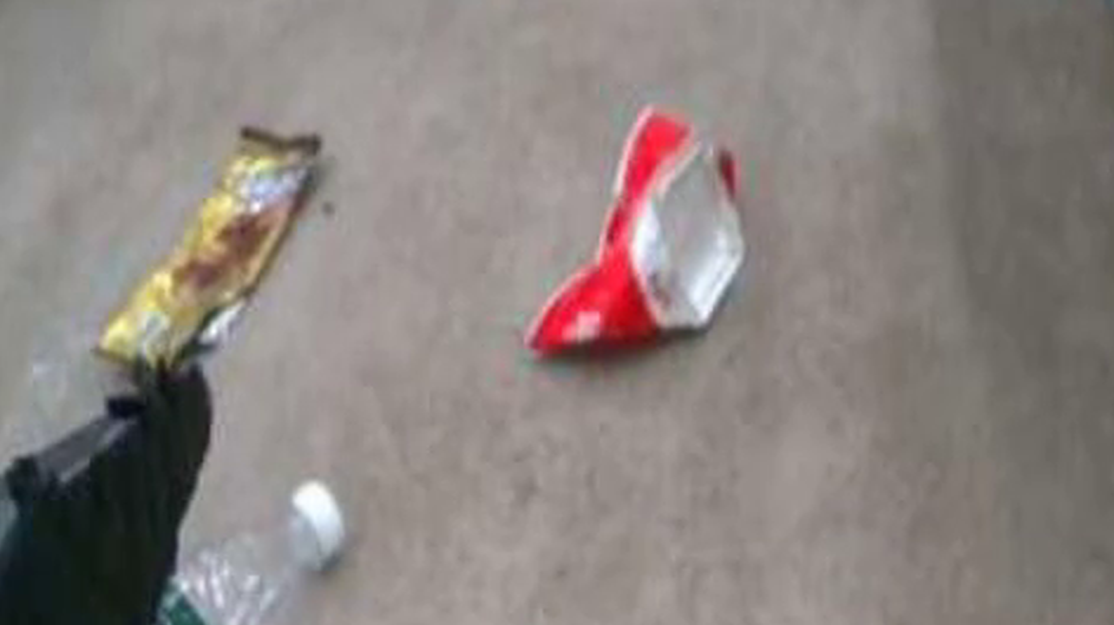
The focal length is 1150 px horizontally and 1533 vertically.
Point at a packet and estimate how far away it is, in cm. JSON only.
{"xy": [647, 241], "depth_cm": 66.6}
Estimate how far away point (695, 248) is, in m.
0.71
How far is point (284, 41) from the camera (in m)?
1.04
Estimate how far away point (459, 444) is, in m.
0.69
